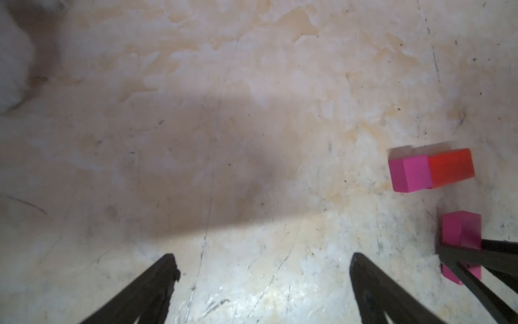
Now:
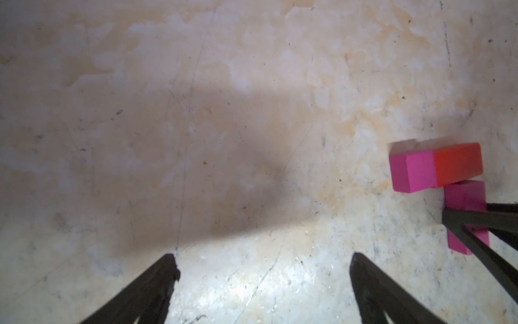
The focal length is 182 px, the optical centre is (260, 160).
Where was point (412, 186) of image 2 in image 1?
[410, 187]
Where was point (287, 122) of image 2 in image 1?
[298, 130]
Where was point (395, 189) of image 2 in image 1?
[395, 189]
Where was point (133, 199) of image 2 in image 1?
[170, 194]
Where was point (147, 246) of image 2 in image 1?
[181, 235]
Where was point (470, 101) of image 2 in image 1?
[460, 112]
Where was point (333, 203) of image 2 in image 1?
[339, 201]
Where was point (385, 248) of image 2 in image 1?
[388, 244]
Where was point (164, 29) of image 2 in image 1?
[198, 55]
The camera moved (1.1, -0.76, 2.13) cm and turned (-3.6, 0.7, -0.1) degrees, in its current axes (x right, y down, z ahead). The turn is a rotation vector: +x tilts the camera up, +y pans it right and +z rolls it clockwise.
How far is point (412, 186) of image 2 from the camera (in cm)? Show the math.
Match in image 1: (410, 187)
Lens distortion: small
Without the rotation = (410, 187) rotated by (3.6, -0.7, 0.1) degrees = (405, 175)
Disparity in y = 175 − 186 = -11 px
Pixels from centre = 175 − 160 = 15 px
Depth = (focal length × move down − pixels from centre × move ahead) / disparity = (182 × (-0.76) − 15 × 2.13) / (-11) = (-138.32 − 31.95) / (-11) = -170.27 / (-11) = 15.5 cm
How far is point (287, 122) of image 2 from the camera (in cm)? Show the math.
Match in image 1: (298, 130)
Lens distortion: small
Without the rotation = (298, 130) rotated by (3.6, -0.7, 0.1) degrees = (296, 118)
Disparity in x = 296 − 287 = 9 px, too small to triangulate
Estimated depth ≈ 13.8 cm
